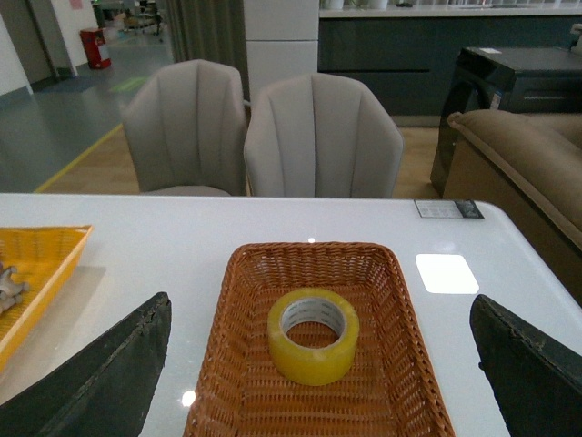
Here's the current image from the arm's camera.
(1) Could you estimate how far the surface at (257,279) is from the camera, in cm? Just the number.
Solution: 56.2
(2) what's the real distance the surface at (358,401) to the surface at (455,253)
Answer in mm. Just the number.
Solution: 373
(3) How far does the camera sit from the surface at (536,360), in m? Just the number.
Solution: 0.076
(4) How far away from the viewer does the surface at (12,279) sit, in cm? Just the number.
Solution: 58.9
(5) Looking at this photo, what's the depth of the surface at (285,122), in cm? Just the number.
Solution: 106.8
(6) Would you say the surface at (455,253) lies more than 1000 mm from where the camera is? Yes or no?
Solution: No
